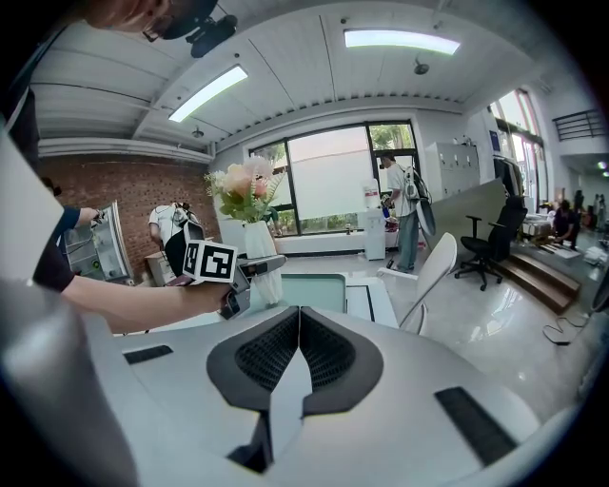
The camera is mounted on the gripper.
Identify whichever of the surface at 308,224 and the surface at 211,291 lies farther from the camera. the surface at 308,224
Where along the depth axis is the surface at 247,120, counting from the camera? 2.25 m
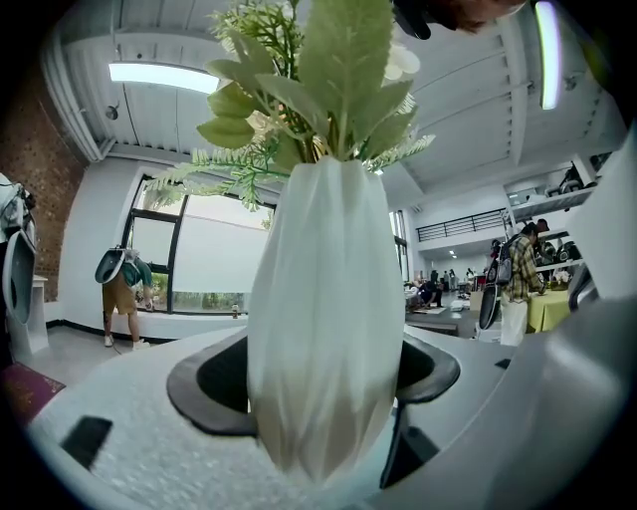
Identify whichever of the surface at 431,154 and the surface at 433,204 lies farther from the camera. the surface at 433,204
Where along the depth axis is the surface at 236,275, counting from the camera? 2.49 m
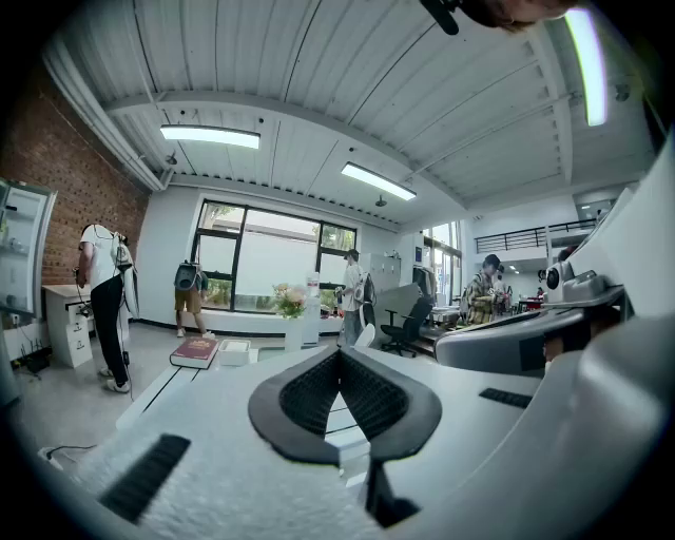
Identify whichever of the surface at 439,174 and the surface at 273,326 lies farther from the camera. the surface at 273,326
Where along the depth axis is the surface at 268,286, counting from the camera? 3.17 m
